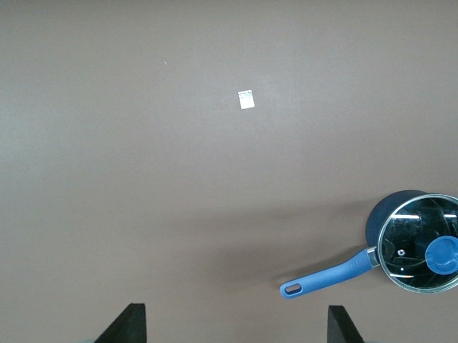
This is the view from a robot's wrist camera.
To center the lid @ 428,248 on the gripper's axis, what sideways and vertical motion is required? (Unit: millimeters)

The alignment correction needed for the lid @ 428,248 in the tool frame is 267 mm to the right and 45 mm down.

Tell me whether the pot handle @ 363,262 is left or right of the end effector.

right

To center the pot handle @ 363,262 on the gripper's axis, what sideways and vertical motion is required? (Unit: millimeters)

Go 188 mm to the right and 82 mm down.

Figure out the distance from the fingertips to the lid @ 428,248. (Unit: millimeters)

400 mm in a straight line.

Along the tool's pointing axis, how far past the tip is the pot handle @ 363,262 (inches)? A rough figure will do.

The pot handle @ 363,262 is 14 in ahead.

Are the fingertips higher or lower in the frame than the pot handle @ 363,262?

The fingertips are lower in the frame.

